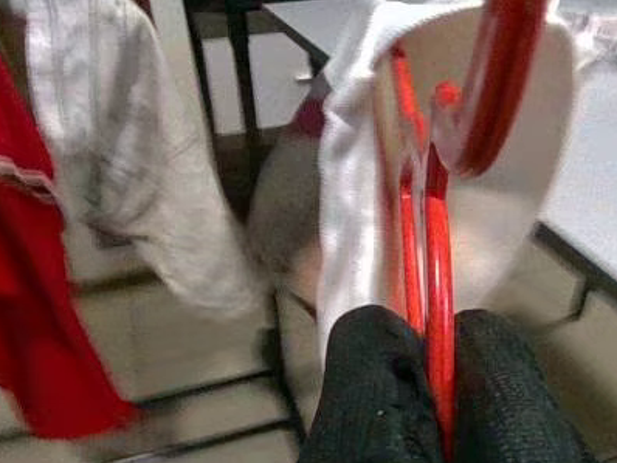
how far away is the surface at <372, 11> from the camera in this shot
(in inches) Round it. Leave out the unit. 5
depth from camera for the surface at <67, 270>
(in inches) Round it. Leave out the unit. 32
Depth reading at the surface at <144, 19>? (in inches) Round it. Leave out the unit. 27
Now find how far the surface at <372, 11> is from the surface at <504, 414>. (in inches) Round it. Leave out the unit. 4
Who is nearer to the camera, the surface at <606, 59> or the surface at <241, 27>? surface at <606, 59>
Determine whether the surface at <490, 406> is located at a distance greater than 6.4 inches from the camera. Write 1 for yes and 0 for no. 0
What is the true 3D distance from the surface at <490, 406> to the surface at <67, 270>? (in inches) Round it. Leave out the unit. 32
Estimate the true distance between the surface at <241, 27> and the surface at <606, 59>. (in inches) Round it. Leave out the unit. 18
